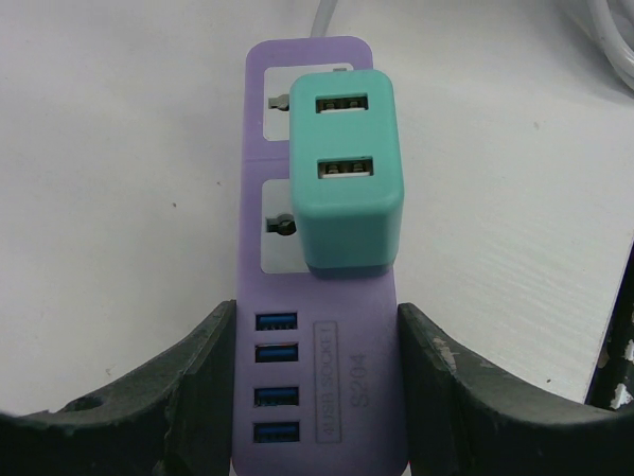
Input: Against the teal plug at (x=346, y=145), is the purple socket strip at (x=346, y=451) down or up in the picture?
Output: Down.
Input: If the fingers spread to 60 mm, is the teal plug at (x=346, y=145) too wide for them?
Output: No.
